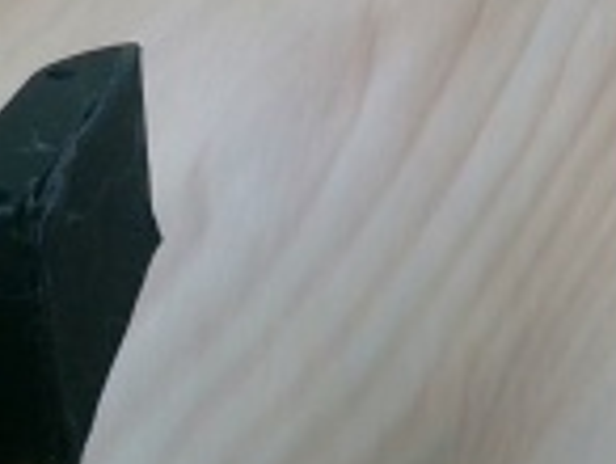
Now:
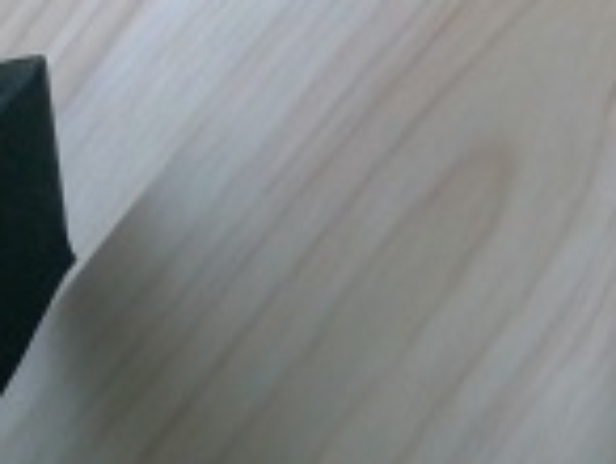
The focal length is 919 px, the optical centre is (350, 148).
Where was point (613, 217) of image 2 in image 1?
out of view
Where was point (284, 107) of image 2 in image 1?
out of view
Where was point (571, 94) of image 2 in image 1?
out of view
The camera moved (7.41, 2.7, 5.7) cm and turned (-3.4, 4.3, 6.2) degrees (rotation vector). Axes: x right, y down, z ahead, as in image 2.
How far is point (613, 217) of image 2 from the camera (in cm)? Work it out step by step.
Match in image 1: out of view, so can't triangulate
Depth by eye ≈ 10.8 cm
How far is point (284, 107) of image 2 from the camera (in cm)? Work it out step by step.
Match in image 1: out of view, so can't triangulate
Depth by eye ≈ 11.5 cm
